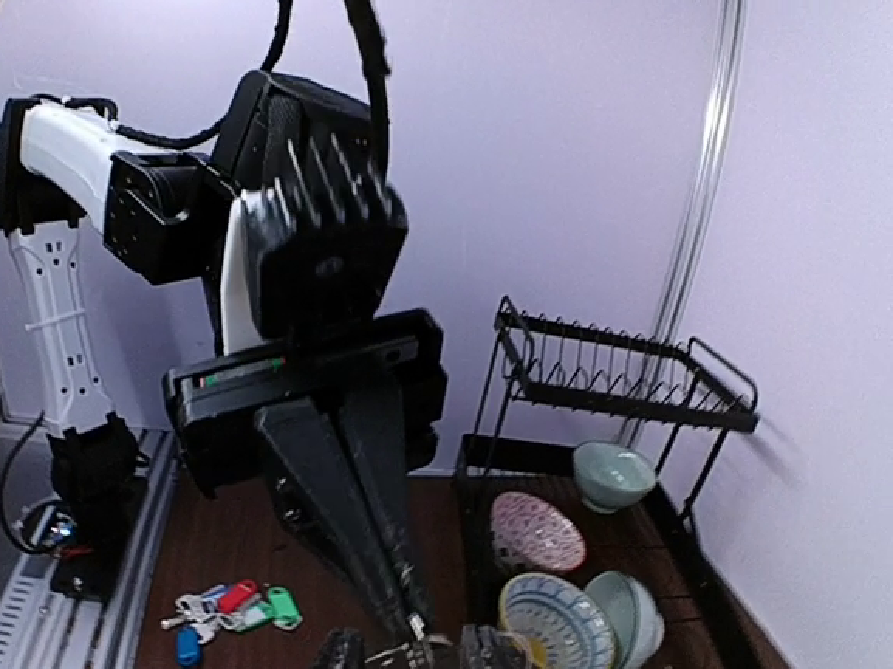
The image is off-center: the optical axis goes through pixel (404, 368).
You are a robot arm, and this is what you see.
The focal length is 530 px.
<question>Using camera axes x right, y down, z forward, what displacement in mm would take the gripper's fingertips to the red tag?</question>
<answer>(-159, 166, 380)</answer>
<question>What are the camera-frame x, y, z coordinates of the green-tagged key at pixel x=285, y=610, in mm? The axes are x right, y down, z forward.</question>
<answer>(-116, 238, 464)</answer>
